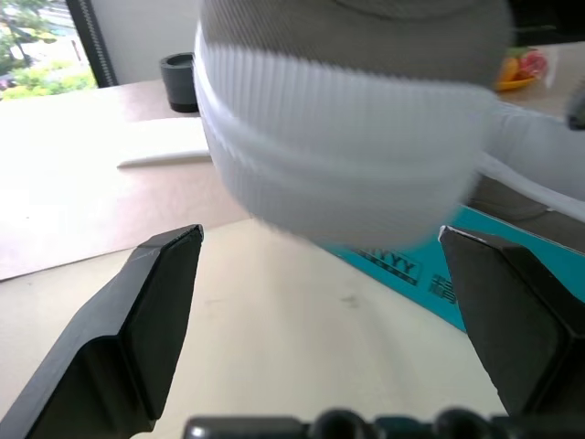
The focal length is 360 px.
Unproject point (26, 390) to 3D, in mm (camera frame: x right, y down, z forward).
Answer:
(-40, 26, 54)

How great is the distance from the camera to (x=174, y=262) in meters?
0.082

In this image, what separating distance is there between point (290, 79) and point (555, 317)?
2.87 inches

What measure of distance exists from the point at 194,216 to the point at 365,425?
0.261 metres

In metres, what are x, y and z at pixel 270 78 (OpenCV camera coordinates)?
(-0.005, -0.034, 0.087)

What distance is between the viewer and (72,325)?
6.2cm

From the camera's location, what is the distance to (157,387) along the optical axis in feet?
0.228

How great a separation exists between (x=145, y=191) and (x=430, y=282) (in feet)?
0.853

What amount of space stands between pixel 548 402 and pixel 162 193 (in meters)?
0.318

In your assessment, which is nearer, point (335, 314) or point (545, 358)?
point (545, 358)

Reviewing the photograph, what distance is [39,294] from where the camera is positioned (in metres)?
0.239

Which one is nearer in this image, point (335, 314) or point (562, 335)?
point (562, 335)

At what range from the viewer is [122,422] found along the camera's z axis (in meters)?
0.064

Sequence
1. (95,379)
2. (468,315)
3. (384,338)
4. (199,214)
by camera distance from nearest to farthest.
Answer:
1. (95,379)
2. (468,315)
3. (384,338)
4. (199,214)

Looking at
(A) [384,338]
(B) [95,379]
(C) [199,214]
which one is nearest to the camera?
(B) [95,379]

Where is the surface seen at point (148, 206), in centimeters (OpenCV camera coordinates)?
(-12.5, -1.1, 31.5)

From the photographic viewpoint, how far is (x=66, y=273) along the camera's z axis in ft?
0.835

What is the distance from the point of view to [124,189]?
0.340m

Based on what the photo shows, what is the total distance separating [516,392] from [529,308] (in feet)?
0.060

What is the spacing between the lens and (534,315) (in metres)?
0.065

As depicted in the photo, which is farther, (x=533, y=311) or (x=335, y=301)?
(x=335, y=301)

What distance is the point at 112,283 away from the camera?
0.070 m

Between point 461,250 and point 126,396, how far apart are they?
0.083 metres
